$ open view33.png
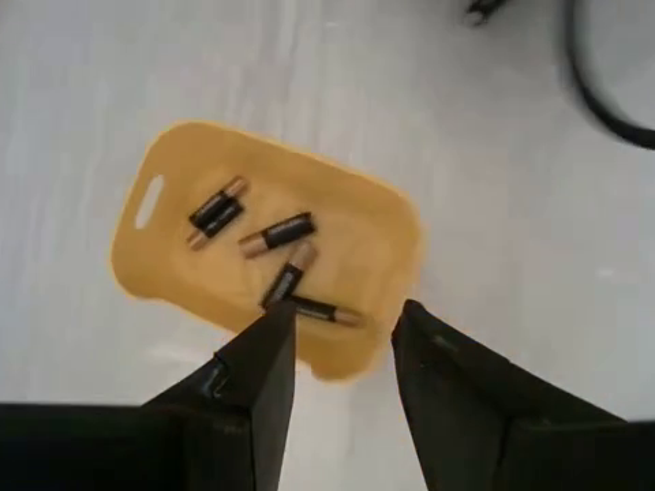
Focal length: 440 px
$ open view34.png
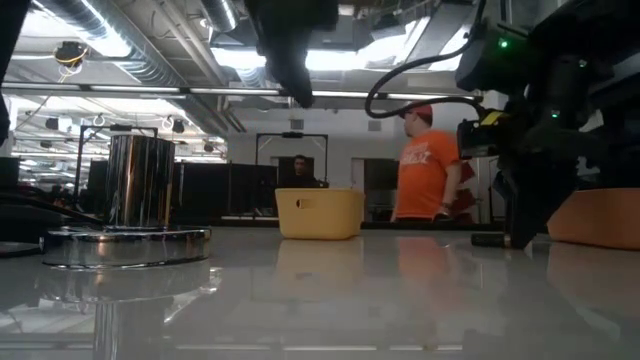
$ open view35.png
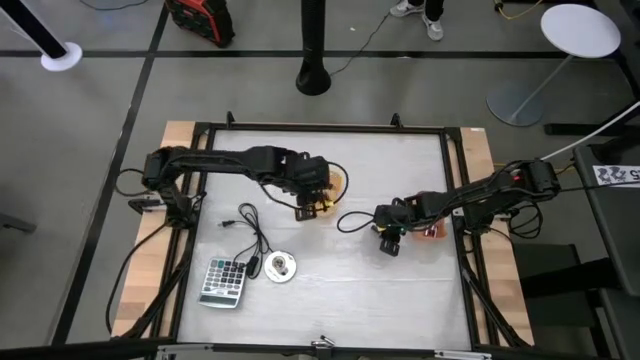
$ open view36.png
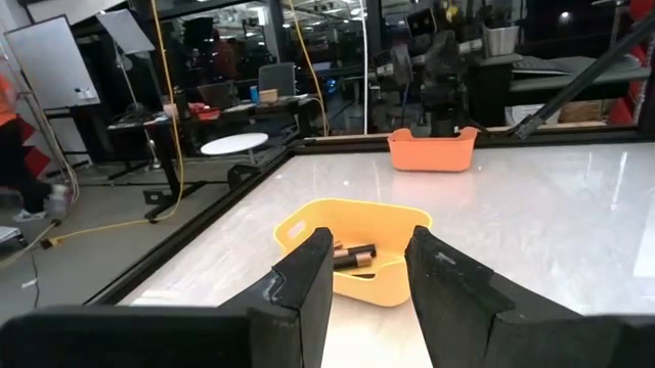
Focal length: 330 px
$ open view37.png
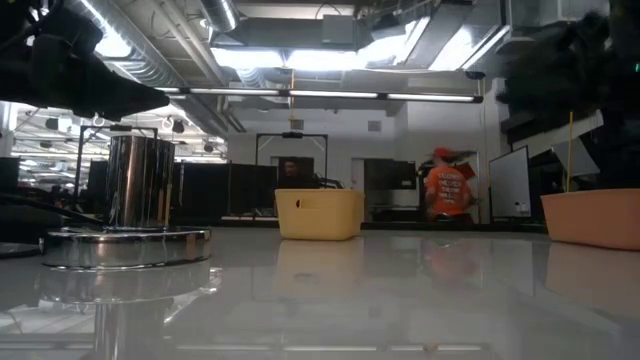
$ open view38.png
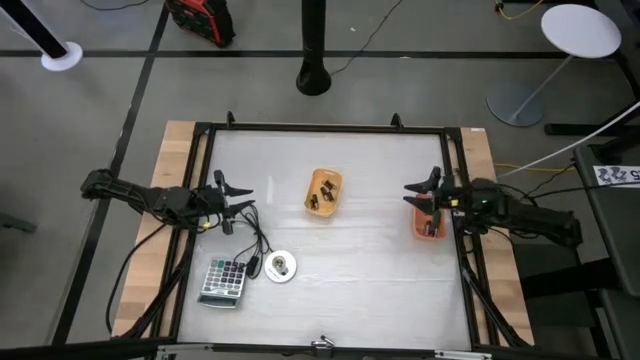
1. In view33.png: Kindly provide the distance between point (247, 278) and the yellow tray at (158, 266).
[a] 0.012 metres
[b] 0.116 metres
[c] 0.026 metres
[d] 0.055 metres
d
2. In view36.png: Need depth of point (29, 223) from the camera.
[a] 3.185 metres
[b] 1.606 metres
a
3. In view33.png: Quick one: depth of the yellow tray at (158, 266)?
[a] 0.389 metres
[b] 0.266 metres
b
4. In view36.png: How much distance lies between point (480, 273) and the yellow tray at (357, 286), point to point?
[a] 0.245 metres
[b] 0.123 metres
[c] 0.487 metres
a
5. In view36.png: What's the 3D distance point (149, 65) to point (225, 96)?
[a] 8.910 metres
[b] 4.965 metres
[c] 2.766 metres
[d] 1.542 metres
d
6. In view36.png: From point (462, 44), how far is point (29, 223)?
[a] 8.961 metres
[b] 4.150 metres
b
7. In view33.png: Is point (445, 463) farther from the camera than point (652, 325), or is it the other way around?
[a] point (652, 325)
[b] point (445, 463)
a
